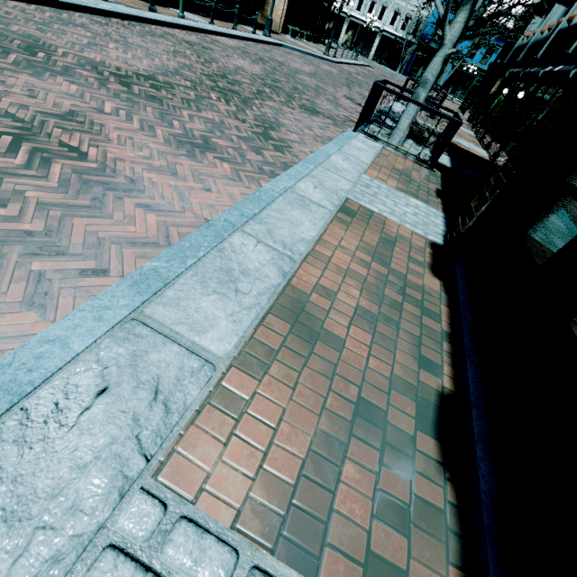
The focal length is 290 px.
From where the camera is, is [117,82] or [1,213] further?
[117,82]

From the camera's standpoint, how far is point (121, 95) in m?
4.36

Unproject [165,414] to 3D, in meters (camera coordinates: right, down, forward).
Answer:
(-0.60, 0.61, 1.41)

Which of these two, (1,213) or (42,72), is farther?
(42,72)

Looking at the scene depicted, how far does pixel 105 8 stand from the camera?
770cm

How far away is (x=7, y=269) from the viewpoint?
183 centimetres

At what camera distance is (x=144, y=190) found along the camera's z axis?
2.87 meters

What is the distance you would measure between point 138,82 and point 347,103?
7720 mm

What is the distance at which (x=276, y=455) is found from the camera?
4.77 feet

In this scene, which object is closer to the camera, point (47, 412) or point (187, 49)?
point (47, 412)

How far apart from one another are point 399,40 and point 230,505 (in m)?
53.4

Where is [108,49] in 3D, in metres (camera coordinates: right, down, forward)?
(-3.60, -4.79, 5.77)

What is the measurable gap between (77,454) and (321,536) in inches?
43.9

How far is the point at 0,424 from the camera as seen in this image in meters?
1.19

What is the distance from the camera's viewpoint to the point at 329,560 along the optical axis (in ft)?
4.07

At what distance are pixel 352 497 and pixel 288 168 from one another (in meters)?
4.18

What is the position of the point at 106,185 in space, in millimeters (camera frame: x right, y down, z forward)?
(-1725, -980, 2740)

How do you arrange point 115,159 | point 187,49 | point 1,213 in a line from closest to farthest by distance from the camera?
1. point 1,213
2. point 115,159
3. point 187,49

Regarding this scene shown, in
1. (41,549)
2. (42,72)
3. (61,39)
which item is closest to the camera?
(41,549)

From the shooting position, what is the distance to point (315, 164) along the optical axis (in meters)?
4.46

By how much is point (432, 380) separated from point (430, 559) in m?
1.07

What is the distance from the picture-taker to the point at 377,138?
7.11 metres

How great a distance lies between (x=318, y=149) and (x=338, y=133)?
5.70 ft
